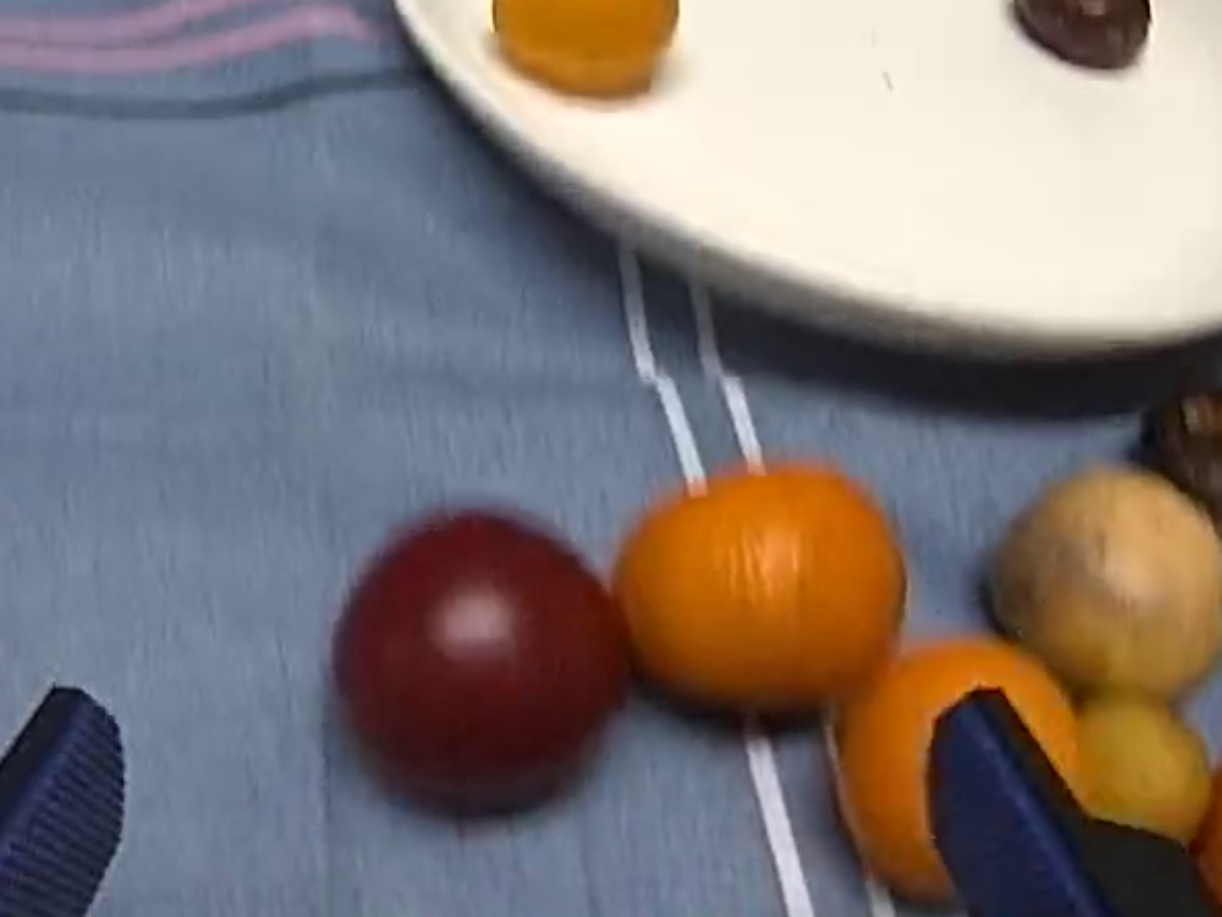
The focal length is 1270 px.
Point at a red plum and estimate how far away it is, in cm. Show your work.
Location: (481, 656)
Opposite edges: (374, 765), (582, 556)
Size in the image = sqrt((582 - 374)^2 + (765 - 556)^2) = 295 px
Actual size: about 4.1 cm
Depth = focal length * actual size / size in the image = 1270 * 4.1 / 295 = 17.7 cm
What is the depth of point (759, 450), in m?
0.231
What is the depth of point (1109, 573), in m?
0.188
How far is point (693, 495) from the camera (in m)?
0.181
